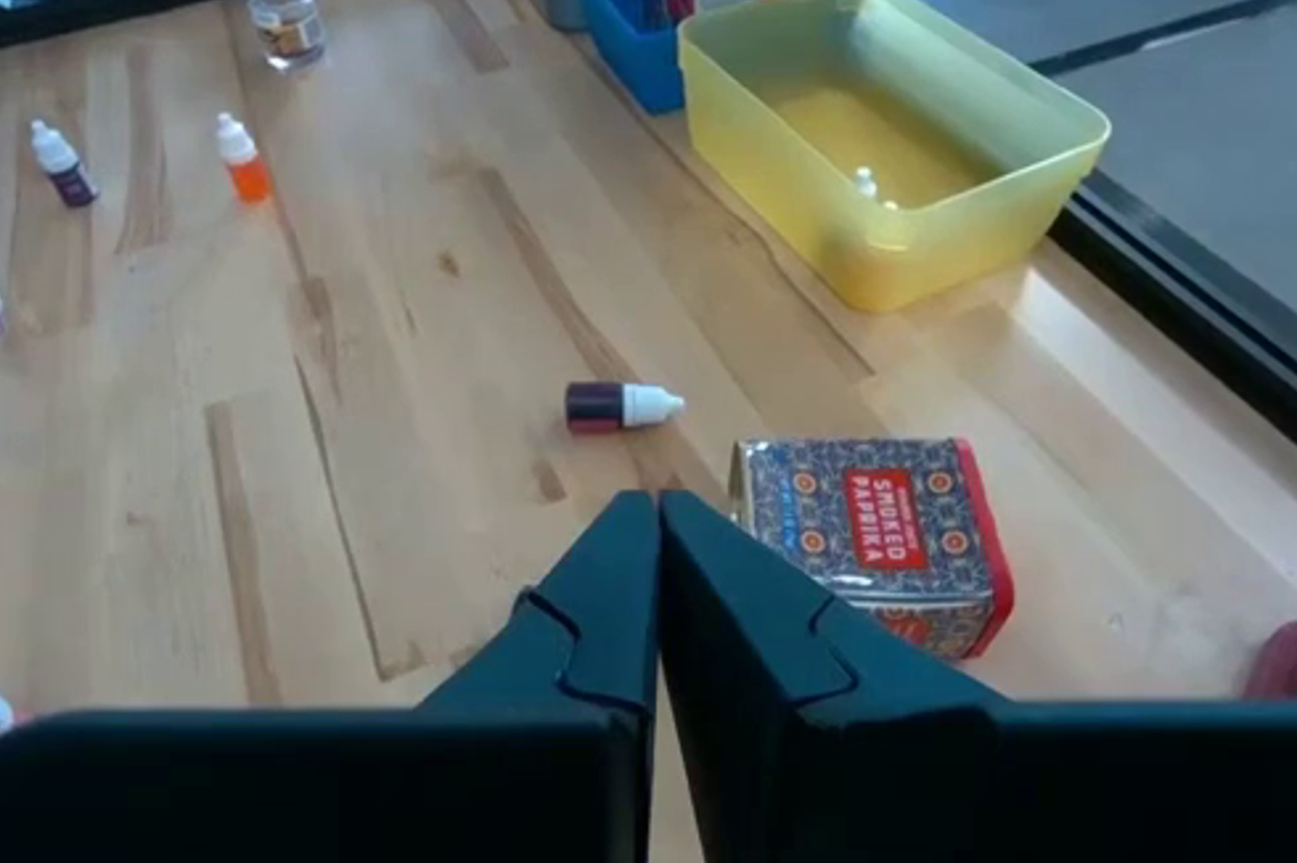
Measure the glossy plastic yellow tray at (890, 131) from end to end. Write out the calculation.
Physical size ≈ 20.7 cm
Edges: (680, 29), (1035, 245)
Size in pixels = √((1035 − 680)² + (245 − 29)²) = 416 px
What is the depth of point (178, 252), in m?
0.455
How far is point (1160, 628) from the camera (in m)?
0.295
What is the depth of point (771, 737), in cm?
6.6
